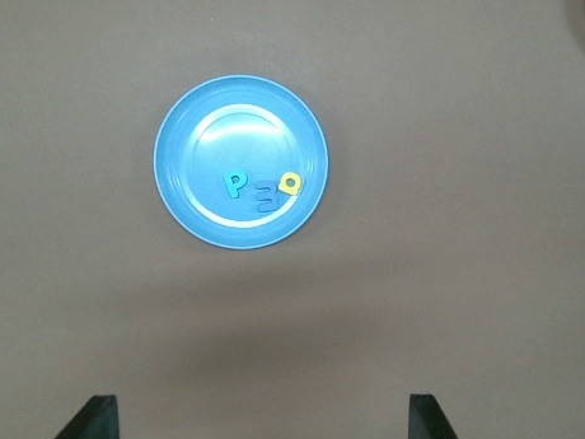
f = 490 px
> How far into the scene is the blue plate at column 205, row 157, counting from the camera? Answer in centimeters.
57.7
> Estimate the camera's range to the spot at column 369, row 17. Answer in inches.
22.6
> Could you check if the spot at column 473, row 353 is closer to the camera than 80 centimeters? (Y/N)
Y
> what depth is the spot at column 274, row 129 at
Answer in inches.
22.8
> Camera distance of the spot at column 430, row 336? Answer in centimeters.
62.6
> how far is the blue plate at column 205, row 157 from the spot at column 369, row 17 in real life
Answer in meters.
0.252
